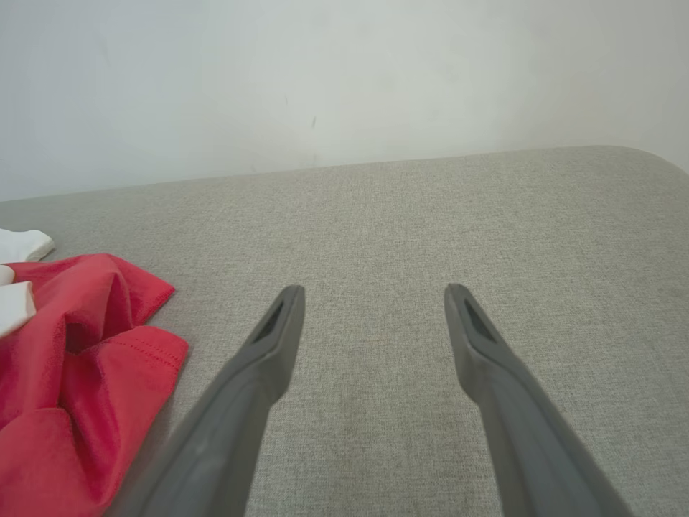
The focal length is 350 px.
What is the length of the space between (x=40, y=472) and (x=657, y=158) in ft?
1.876

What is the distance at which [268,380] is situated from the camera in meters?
0.081

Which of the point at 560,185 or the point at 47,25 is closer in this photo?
the point at 560,185

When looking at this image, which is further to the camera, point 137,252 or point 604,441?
point 137,252

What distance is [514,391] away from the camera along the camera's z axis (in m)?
0.071

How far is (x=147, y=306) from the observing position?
0.258 metres

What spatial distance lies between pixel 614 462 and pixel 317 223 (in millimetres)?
259

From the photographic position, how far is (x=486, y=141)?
50.9cm

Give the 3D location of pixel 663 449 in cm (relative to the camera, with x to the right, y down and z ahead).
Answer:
(15.6, 9.4, 15.1)

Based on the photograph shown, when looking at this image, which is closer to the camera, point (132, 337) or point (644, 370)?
point (644, 370)

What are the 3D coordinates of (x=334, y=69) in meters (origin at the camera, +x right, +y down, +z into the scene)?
(-0.013, -0.252, 0.468)

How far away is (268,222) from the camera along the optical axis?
0.329 meters

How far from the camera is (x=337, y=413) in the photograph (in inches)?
7.66

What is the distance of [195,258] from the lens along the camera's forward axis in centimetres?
30.5

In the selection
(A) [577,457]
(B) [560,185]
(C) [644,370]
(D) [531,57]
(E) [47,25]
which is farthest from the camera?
(E) [47,25]

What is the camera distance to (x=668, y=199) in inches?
11.28

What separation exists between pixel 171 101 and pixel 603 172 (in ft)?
1.840

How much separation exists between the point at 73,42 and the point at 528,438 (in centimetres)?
65.1

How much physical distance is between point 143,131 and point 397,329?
20.76 inches

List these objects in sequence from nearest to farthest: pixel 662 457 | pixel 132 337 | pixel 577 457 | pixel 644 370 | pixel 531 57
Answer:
pixel 577 457
pixel 662 457
pixel 644 370
pixel 132 337
pixel 531 57

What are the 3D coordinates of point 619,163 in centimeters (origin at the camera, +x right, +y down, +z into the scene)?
(29.5, -10.3, 34.2)

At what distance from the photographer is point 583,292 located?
0.222 m

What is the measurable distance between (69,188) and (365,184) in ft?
1.857
